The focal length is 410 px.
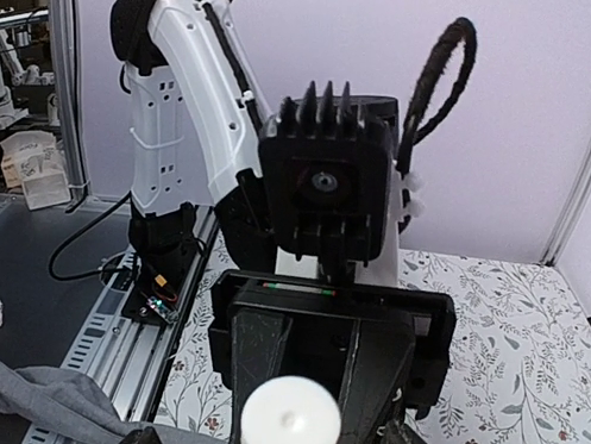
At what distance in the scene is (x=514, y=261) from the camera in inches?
32.17

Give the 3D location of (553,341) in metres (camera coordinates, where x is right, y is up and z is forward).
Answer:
(0.434, -0.190, 0.564)

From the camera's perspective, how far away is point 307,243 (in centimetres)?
12.8

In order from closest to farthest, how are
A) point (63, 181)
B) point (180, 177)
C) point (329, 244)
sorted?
point (329, 244) → point (180, 177) → point (63, 181)

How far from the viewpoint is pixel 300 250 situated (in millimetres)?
130

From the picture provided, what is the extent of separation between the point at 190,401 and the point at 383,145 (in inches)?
16.64

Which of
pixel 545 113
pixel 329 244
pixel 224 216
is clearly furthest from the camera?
pixel 545 113

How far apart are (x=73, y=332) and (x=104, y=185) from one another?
0.37 metres

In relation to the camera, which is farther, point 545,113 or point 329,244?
point 545,113

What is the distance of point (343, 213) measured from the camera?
0.12 meters

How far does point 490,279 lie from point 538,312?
0.364 ft

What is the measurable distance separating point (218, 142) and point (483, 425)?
45.4 cm

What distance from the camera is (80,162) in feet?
2.37

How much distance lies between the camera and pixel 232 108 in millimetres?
288

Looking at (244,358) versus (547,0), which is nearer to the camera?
(244,358)

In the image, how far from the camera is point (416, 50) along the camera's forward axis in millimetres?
608

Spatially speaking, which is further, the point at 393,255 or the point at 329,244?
the point at 393,255

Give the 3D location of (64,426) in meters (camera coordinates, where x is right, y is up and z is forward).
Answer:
(-0.225, -0.201, 0.318)

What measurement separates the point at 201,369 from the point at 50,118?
101.6 centimetres

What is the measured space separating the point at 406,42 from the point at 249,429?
663mm

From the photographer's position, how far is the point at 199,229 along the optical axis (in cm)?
71.9

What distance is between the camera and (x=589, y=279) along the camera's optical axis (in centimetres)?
66.2

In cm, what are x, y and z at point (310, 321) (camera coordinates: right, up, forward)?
(0.6, -3.6, 14.4)
